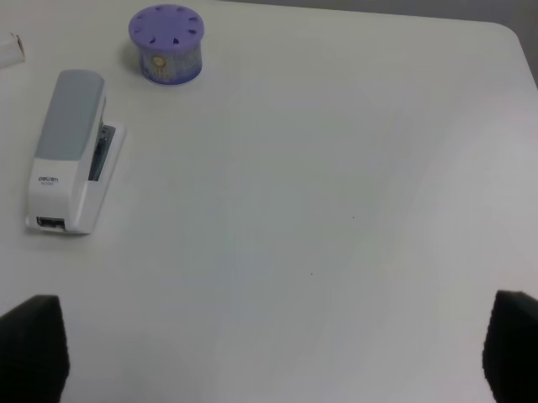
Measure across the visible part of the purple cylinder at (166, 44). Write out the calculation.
Actual size ≈ 6.1 cm
Edges: (135, 44), (199, 44)
Size in the image = 199 - 135 = 64 px
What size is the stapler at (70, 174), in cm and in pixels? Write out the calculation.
Actual size ≈ 13.4 cm
Edges: (54, 230), (100, 75)
Size in the image = sqrt((100 - 54)^2 + (230 - 75)^2) = 162 px
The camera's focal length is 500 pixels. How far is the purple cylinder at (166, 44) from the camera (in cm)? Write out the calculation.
Distance = focal length * actual size / size in the image = 500 * 6.1 / 64 = 47.7 cm
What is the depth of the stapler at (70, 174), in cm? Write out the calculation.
Distance = focal length * actual size / size in the image = 500 * 13.4 / 162 = 41.4 cm
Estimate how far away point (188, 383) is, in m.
0.358
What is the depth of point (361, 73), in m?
0.570
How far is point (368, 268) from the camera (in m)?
0.422
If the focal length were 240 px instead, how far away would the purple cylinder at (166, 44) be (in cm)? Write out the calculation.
Distance = focal length * actual size / size in the image = 240 * 6.1 / 64 = 22.9 cm
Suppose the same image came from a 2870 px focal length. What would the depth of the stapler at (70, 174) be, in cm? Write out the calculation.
Distance = focal length * actual size / size in the image = 2870 * 13.4 / 162 = 237.4 cm
